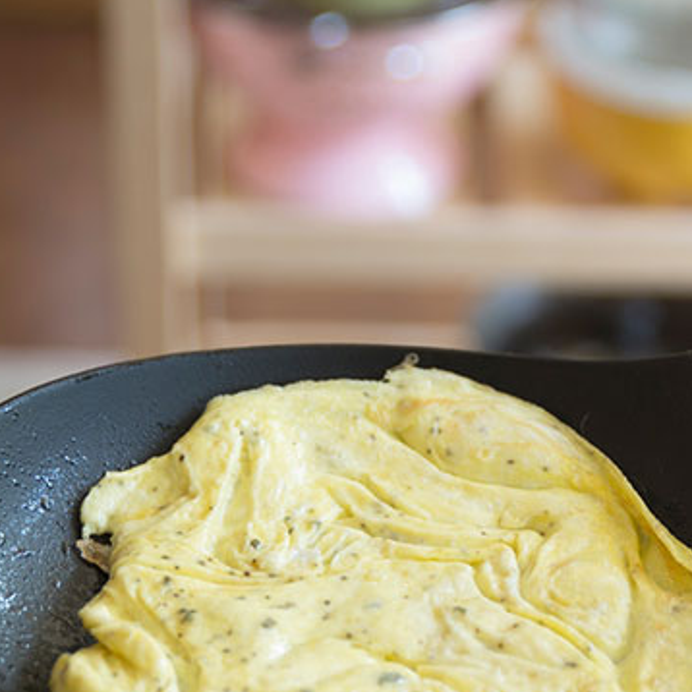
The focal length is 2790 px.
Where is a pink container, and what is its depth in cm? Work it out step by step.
Position in the image: (356, 103)
Edge pixels: (248, 111), (488, 80)
Size in pixels = √((488 − 248)² + (111 − 80)²) = 242 px
Physical size ≈ 12.4 cm
Distance = focal length × physical size ÷ size in pixels = 2790 × 12.4 ÷ 242 = 143.0 cm
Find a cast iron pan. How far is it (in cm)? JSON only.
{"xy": [644, 414], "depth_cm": 78.1}
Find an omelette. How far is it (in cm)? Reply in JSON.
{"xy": [387, 625], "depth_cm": 72.9}
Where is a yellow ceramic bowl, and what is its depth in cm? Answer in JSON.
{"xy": [683, 118], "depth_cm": 140.1}
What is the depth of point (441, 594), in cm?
74.4
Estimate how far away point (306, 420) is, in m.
0.79
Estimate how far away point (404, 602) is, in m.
0.74
